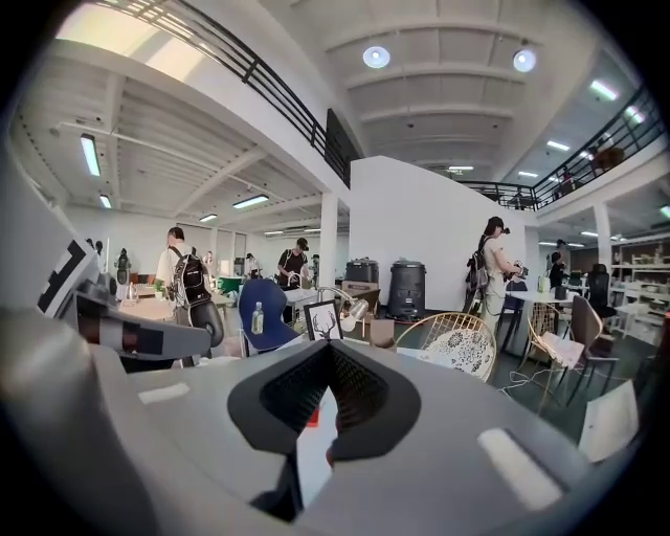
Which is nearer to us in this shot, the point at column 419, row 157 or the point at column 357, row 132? The point at column 357, row 132.
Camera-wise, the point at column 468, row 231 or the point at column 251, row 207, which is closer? The point at column 468, row 231.
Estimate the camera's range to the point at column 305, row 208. About 4.20 meters.
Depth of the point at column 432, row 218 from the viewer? About 2.71 meters.
